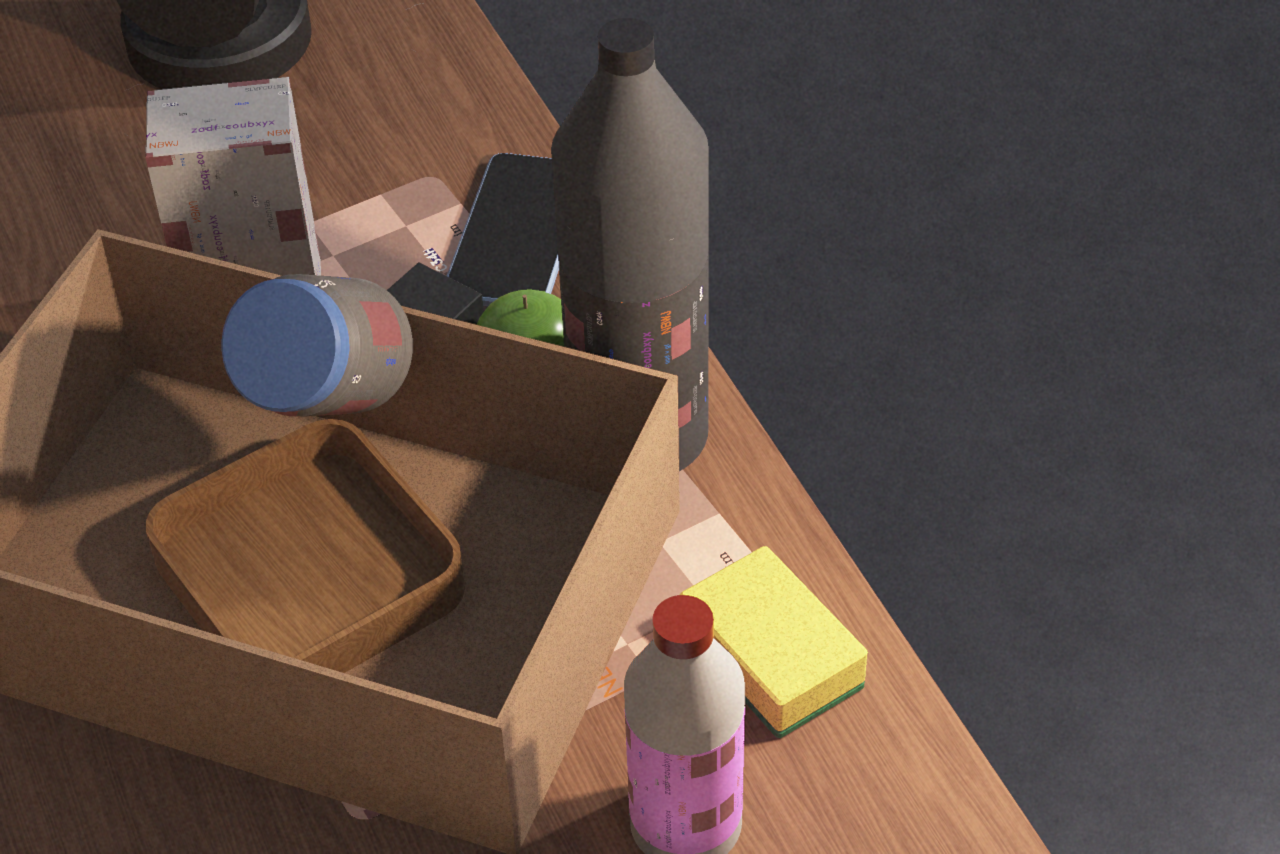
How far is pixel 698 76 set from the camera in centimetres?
294.8

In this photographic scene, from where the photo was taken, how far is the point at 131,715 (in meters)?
1.271

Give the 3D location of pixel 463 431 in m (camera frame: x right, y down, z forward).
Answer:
(-0.109, 0.003, 1.405)

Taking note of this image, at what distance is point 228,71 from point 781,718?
68.9 cm

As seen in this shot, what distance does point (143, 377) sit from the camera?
4.840 ft

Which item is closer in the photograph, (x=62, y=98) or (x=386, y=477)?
(x=386, y=477)

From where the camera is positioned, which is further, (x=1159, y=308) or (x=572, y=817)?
(x=1159, y=308)

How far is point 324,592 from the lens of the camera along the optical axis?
1347 millimetres

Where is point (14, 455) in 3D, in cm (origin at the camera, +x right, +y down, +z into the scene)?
(-37.6, 1.7, 136.3)

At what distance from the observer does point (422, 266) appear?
147.5cm

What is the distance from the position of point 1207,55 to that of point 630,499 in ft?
6.277

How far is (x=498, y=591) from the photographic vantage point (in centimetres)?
134.8

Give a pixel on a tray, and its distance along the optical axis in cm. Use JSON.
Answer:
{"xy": [308, 550], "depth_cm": 136.9}

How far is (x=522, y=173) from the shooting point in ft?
5.233

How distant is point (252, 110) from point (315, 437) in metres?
0.207

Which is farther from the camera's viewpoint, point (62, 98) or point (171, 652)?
point (62, 98)

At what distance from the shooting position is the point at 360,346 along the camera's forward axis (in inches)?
49.91

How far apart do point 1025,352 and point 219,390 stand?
4.390 ft

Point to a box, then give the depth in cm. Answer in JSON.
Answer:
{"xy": [232, 175], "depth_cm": 140.4}
